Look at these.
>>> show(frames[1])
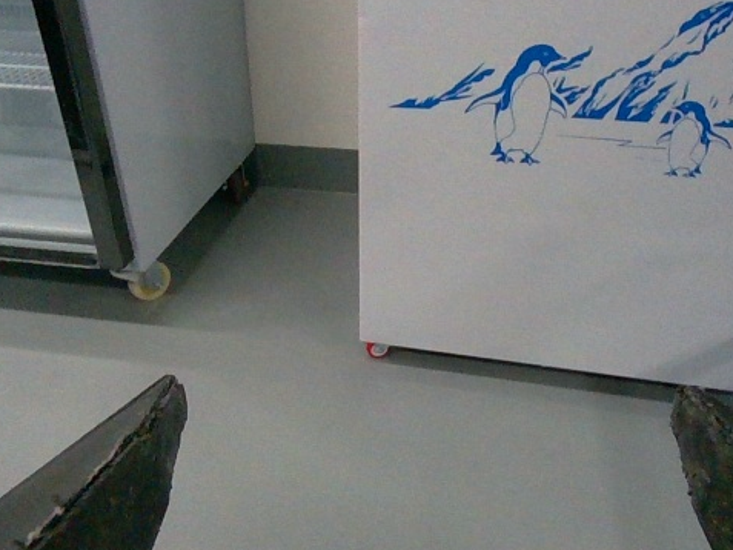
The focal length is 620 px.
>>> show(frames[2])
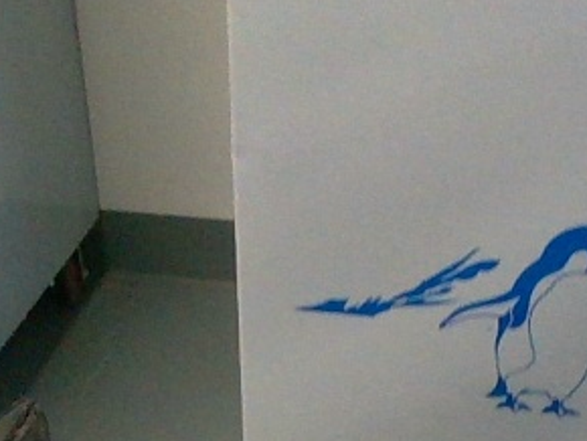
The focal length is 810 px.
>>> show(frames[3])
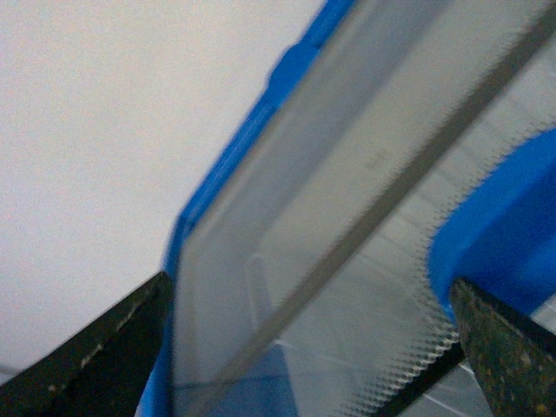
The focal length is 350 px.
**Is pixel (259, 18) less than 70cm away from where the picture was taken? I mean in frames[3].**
yes

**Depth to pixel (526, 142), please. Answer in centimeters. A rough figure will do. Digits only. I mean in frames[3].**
9

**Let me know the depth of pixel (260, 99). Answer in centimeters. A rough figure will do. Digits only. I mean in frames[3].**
42

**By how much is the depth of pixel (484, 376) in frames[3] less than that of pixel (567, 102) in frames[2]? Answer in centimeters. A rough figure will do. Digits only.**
28

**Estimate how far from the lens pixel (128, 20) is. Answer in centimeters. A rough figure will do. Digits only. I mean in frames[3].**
37

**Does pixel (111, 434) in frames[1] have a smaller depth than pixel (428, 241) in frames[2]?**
yes

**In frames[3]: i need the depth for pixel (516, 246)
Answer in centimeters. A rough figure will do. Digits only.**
9

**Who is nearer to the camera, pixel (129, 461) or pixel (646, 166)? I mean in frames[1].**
pixel (129, 461)

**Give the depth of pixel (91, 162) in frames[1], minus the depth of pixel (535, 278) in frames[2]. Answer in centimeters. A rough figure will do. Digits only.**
35

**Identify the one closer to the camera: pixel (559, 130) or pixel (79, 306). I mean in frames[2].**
pixel (559, 130)

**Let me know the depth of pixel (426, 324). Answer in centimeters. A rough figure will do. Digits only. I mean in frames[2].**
44

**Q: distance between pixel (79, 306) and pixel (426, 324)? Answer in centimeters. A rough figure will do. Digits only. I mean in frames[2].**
77

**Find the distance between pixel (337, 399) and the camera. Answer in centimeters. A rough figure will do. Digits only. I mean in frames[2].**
48

